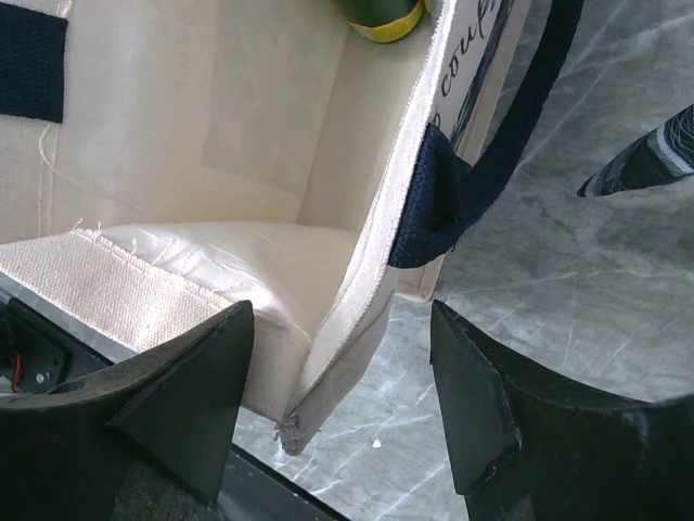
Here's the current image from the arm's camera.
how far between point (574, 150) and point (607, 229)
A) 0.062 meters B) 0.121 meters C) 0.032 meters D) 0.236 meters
A)
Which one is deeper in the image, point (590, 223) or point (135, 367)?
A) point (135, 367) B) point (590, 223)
B)
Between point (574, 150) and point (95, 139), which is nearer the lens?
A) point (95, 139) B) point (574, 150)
A)
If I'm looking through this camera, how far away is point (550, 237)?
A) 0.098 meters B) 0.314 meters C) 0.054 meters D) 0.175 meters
B)
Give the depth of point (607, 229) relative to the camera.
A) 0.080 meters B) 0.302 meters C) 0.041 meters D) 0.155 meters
B)
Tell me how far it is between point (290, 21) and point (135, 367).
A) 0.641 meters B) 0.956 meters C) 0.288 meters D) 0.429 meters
C)
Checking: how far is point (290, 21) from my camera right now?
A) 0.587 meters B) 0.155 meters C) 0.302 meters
C)
